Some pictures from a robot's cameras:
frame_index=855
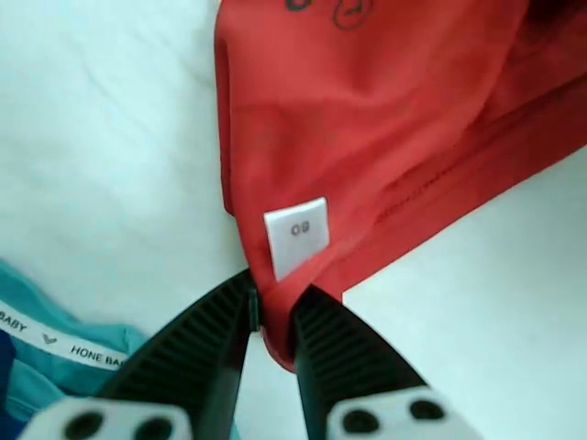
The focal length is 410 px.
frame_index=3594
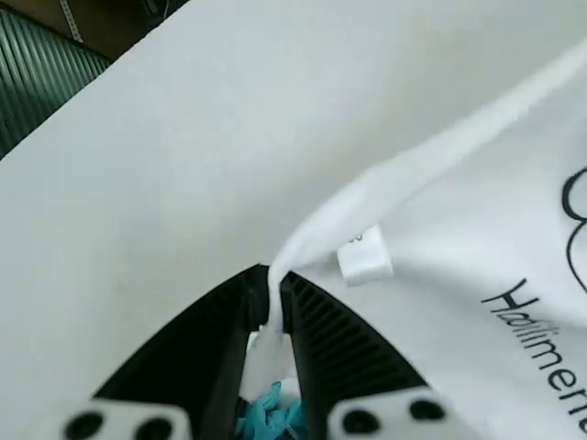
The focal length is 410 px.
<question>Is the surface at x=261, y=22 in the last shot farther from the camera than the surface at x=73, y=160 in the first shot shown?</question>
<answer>yep</answer>
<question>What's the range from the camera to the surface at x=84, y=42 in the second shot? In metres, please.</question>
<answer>0.986</answer>
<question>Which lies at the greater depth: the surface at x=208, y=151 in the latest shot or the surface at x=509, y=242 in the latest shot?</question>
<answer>surface at x=208, y=151 in the latest shot</answer>
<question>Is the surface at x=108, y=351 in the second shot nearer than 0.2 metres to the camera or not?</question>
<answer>nope</answer>
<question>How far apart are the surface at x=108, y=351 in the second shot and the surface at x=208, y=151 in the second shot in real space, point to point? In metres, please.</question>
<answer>0.174</answer>
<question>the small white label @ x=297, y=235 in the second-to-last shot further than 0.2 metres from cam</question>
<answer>nope</answer>
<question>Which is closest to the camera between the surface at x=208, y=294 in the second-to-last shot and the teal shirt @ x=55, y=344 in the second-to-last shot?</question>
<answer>surface at x=208, y=294 in the second-to-last shot</answer>
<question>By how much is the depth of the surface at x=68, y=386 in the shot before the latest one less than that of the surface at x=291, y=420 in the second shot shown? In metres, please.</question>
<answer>0.066</answer>
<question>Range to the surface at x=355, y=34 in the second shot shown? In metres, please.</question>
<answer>0.265</answer>
